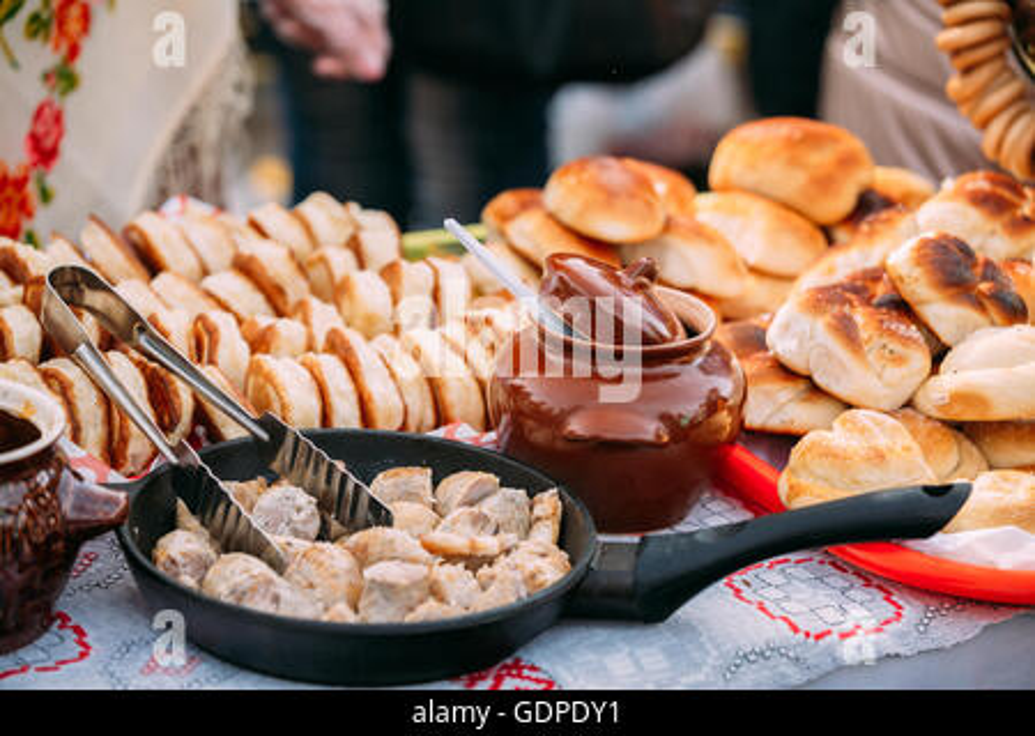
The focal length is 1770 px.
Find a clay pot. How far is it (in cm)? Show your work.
Pixel: (619, 422)
Opposite edges: (491, 410), (739, 422)
Size in the image = sqrt((739 - 491)^2 + (422 - 410)^2) = 248 px
True size: about 13.2 cm
Depth = focal length * true size / size in the image = 1770 * 13.2 / 248 = 94.2 cm
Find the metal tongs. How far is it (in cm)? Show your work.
Pixel: (267, 426)
Opposite edges: (47, 288), (364, 527)
Size in the image = sqrt((364 - 47)^2 + (527 - 288)^2) = 397 px
True size: about 20.1 cm
Depth = focal length * true size / size in the image = 1770 * 20.1 / 397 = 89.6 cm
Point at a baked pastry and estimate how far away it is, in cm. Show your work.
Pixel: (794, 166)
Opposite edges: (716, 152), (872, 180)
Size in the image = sqrt((872 - 716)^2 + (180 - 152)^2) = 158 px
True size: about 11.8 cm
Depth = focal length * true size / size in the image = 1770 * 11.8 / 158 = 132.2 cm
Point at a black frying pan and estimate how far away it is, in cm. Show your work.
Pixel: (511, 624)
Opposite edges: (139, 583), (960, 507)
Size in the image = sqrt((960 - 139)^2 + (583 - 507)^2) = 825 px
True size: about 39.8 cm
Depth = focal length * true size / size in the image = 1770 * 39.8 / 825 = 85.4 cm
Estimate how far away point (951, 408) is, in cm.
99.8
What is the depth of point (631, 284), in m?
0.948
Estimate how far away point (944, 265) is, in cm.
105.9
